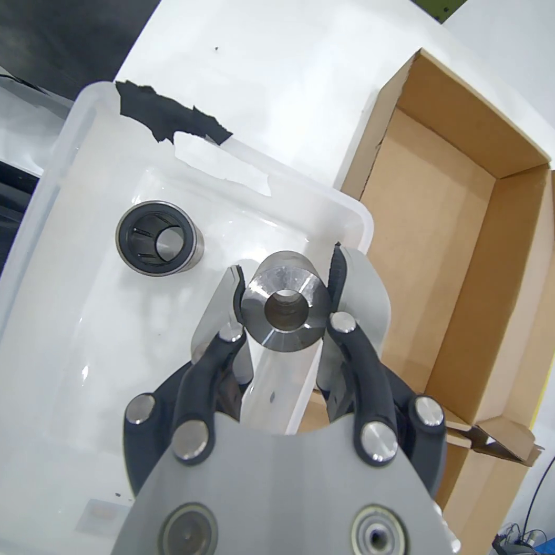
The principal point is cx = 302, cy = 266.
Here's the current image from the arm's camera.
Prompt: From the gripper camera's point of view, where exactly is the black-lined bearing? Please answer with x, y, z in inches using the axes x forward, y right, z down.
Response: [9.1, -5.0, -1.0]

